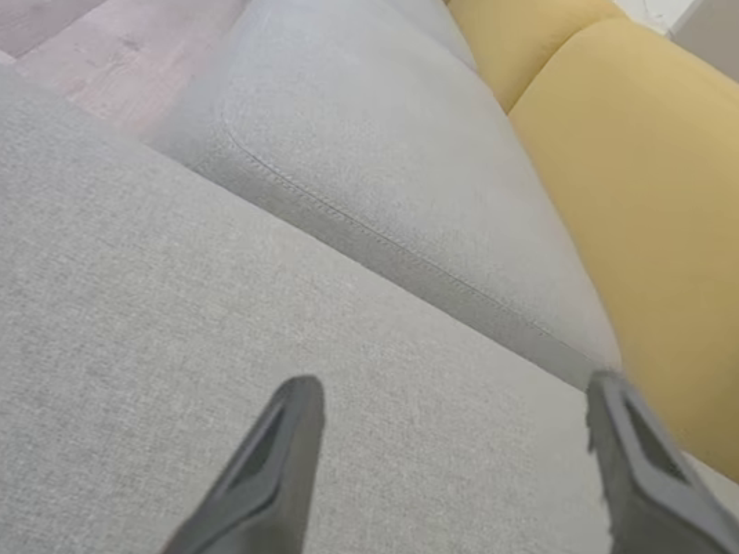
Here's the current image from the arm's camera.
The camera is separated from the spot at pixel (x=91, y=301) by 29.9 cm.
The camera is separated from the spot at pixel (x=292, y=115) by 68.8 cm.
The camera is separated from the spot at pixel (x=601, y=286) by 97.6 cm.
